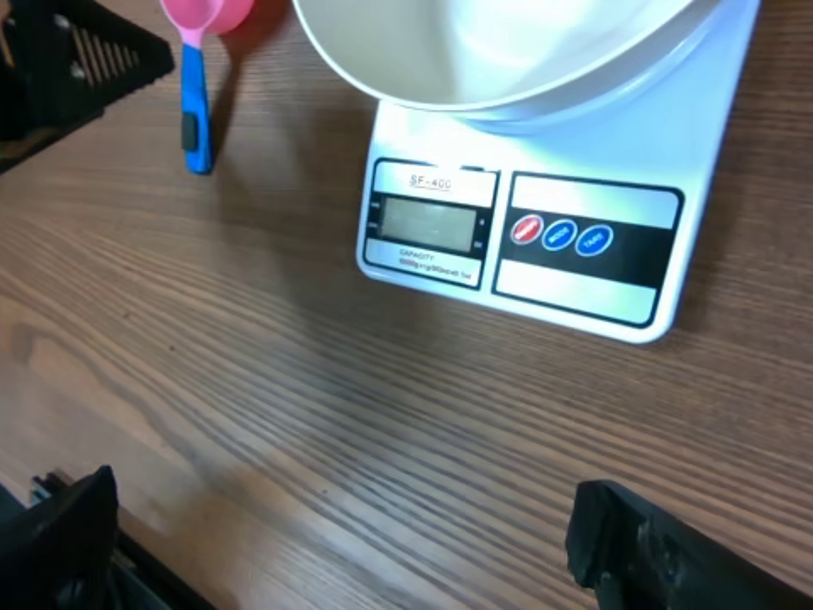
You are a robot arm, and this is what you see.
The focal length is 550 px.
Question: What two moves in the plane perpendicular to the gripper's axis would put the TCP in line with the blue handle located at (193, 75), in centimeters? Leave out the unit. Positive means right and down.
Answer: (-10.6, -5.9)

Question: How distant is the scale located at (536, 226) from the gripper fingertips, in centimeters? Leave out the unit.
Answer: 17.7

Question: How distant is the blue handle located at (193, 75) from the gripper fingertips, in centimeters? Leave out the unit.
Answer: 34.0

